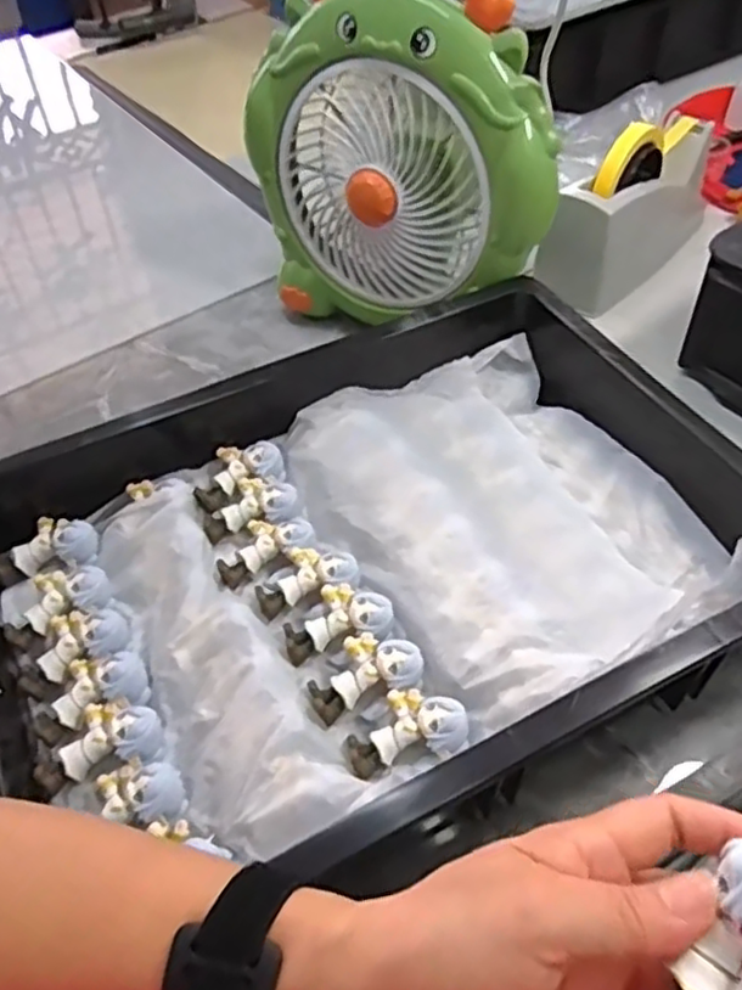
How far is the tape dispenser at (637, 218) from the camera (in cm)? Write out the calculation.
Edges: (547, 288), (710, 126)
Actual span ~ 21.1 cm
Apparent span = sqrt((710 - 547)**2 + (288 - 126)**2) = 230 px
Focal length ~ 770 px
Depth = focal length * actual span / apparent span = 770 * 21.1 / 230 = 70.6 cm
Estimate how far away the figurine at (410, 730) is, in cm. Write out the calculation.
Edges: (344, 745), (466, 712)
Actual span ~ 6.6 cm
Apparent span = sqrt((466 - 344)**2 + (745 - 712)**2) = 126 px
Depth = focal length * actual span / apparent span = 770 * 6.6 / 126 = 40.3 cm
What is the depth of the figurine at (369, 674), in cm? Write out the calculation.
Edges: (309, 697), (417, 647)
Actual span ~ 6.5 cm
Apparent span = sqrt((417 - 309)**2 + (697 - 647)**2) = 119 px
Depth = focal length * actual span / apparent span = 770 * 6.5 / 119 = 42.1 cm
